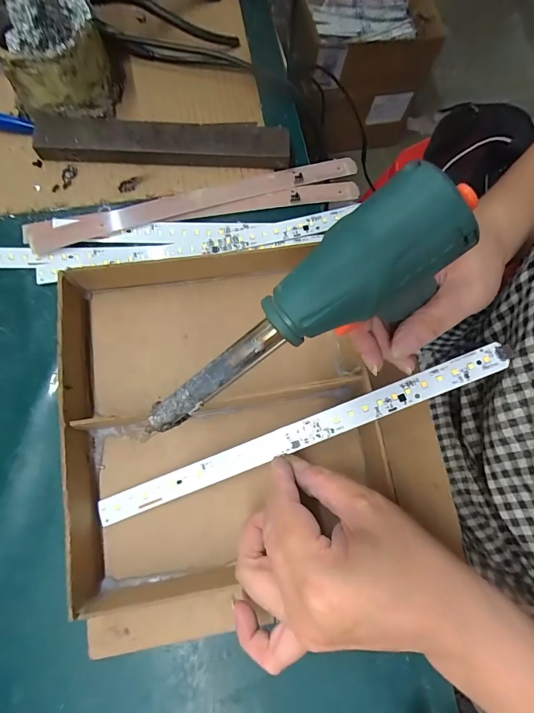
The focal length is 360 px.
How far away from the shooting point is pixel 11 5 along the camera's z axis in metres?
0.253

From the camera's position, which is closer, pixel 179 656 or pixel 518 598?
pixel 179 656

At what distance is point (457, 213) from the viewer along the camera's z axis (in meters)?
0.134

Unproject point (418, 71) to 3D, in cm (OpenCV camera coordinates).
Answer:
(42.1, -79.5, 102.8)

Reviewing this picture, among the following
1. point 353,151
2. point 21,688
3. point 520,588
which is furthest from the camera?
point 353,151

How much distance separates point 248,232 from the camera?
29.7 cm

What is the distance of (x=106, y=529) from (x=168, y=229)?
23.1cm

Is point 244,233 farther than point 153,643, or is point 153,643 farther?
point 244,233

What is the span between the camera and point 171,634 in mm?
227

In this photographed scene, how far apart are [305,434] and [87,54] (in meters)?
0.323

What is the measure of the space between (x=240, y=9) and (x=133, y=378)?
1.219 feet

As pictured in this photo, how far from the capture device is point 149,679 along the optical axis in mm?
222

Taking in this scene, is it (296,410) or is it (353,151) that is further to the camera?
(353,151)

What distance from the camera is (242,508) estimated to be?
245 mm

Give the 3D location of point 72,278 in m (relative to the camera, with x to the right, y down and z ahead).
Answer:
(-0.141, -0.056, 0.259)

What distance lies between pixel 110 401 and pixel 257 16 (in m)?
0.407

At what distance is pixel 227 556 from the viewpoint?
239 millimetres

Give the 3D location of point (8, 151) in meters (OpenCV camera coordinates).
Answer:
(-0.216, -0.171, 0.303)

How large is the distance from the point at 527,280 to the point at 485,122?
23.63 inches

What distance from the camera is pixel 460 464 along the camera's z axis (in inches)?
12.30

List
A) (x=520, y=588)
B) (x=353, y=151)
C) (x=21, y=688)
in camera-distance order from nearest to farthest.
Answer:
(x=21, y=688), (x=520, y=588), (x=353, y=151)

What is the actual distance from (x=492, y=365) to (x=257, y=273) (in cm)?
17.0

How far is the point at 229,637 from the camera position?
0.229 metres
